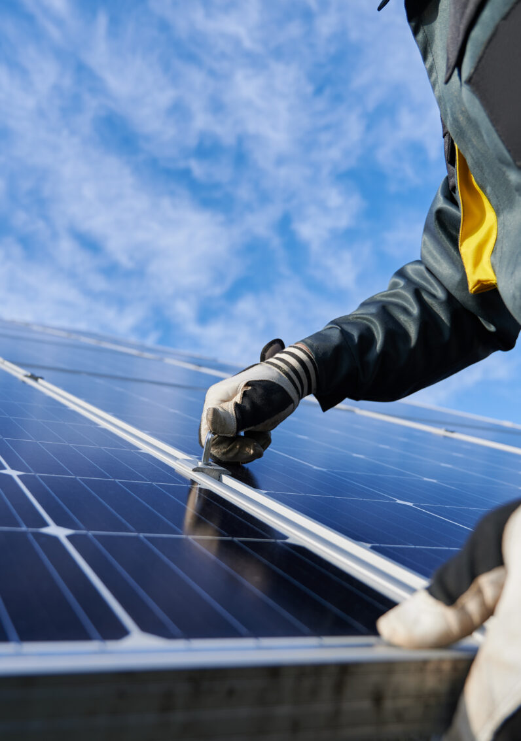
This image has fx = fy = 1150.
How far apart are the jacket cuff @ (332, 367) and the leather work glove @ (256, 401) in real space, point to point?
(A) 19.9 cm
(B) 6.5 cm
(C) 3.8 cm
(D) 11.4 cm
D

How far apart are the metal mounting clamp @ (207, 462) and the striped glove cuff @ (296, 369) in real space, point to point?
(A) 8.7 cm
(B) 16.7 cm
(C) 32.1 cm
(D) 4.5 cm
B

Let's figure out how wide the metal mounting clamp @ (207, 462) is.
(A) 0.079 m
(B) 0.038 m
B

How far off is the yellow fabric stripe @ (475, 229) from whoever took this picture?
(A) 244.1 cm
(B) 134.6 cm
B

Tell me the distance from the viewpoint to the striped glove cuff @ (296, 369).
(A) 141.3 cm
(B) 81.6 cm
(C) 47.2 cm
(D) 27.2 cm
A

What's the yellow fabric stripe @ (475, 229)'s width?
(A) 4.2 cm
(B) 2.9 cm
A

